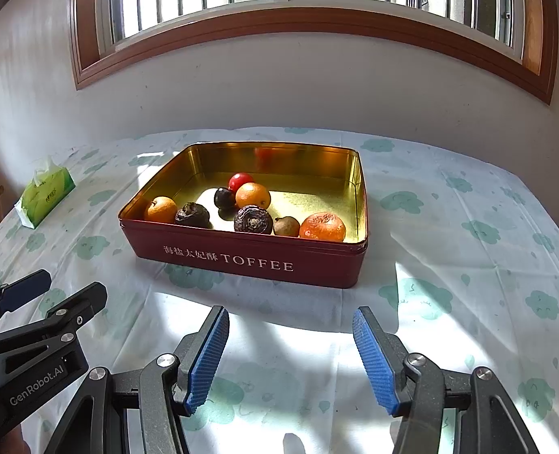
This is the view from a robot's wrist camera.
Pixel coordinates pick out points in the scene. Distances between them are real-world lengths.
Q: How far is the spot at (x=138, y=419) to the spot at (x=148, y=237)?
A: It's about 160 millimeters.
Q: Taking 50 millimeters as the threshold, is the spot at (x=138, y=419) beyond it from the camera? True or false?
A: True
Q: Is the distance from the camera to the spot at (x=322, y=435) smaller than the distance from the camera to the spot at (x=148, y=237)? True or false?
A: True
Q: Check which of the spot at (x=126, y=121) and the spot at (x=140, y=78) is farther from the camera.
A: I think the spot at (x=126, y=121).
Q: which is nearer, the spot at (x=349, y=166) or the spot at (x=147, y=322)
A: The spot at (x=147, y=322) sits closer.
